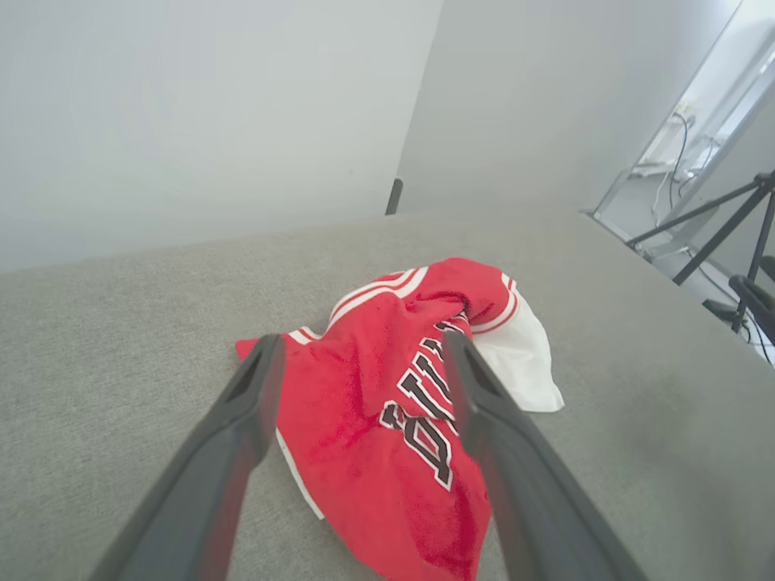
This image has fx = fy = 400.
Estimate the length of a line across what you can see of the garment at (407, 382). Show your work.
Actual span ~ 16.3 cm
Edges: (357, 288), (485, 527)
Span in pixels = sqrt((485 - 357)**2 + (527 - 288)**2) = 271 px
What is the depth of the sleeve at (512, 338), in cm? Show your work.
Actual span ~ 15.2 cm
Edges: (442, 261), (560, 391)
Span in pixels = sqrt((560 - 442)**2 + (391 - 261)**2) = 176 px
Distance from the camera = focal length * actual span / span in pixels = 400 * 15.2 / 176 = 34.5 cm
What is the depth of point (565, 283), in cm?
46.9
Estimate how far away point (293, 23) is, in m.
0.48
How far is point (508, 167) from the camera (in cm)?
98.7
